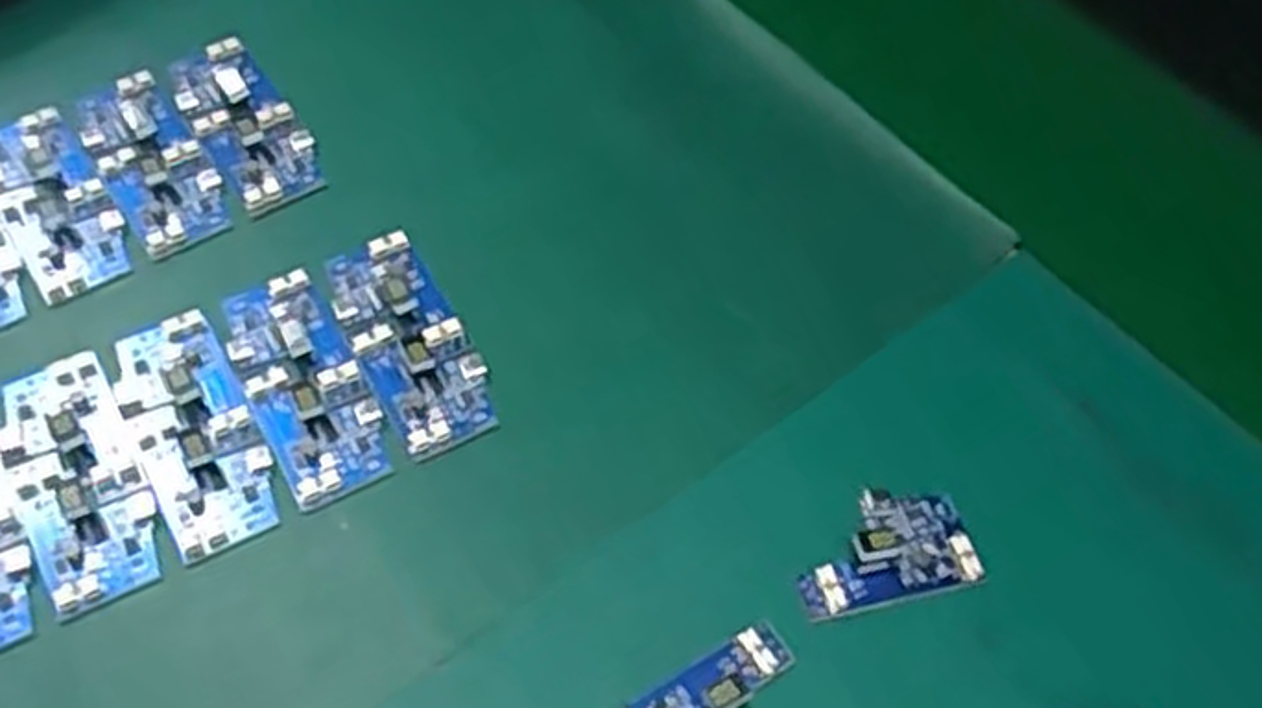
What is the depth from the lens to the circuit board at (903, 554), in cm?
40.7
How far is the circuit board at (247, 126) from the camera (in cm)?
50.5
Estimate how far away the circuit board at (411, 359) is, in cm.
44.7
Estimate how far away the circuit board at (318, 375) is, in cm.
43.6
